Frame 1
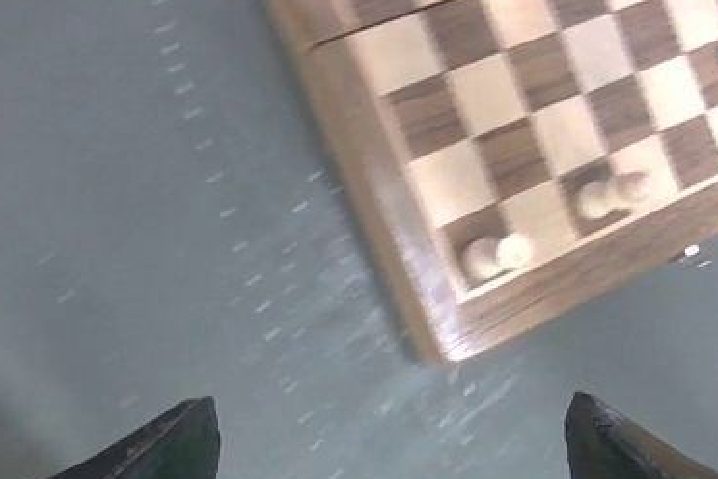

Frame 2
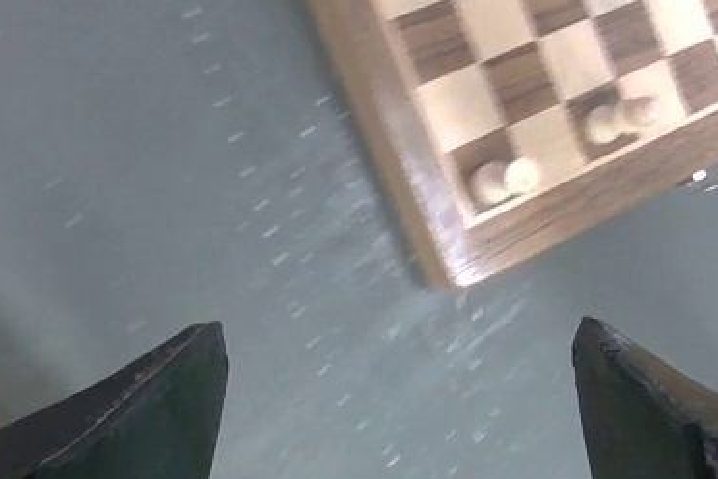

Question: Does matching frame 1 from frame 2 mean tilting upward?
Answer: yes

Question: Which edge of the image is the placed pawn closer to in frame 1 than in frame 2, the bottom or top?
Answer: bottom

